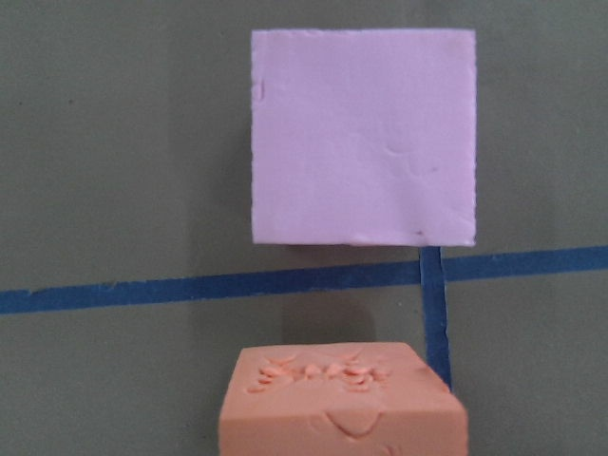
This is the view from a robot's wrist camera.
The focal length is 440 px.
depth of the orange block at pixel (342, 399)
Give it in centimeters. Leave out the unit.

11.4

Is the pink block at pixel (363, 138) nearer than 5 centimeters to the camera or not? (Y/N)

N

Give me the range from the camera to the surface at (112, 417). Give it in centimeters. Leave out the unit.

18.3

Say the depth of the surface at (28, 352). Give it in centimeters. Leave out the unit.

18.2

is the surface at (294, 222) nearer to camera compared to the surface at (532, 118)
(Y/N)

Y

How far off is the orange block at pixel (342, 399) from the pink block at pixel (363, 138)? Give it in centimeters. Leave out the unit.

7.0

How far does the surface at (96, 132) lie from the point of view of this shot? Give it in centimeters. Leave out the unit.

18.1

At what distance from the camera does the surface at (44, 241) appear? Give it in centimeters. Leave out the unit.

18.2

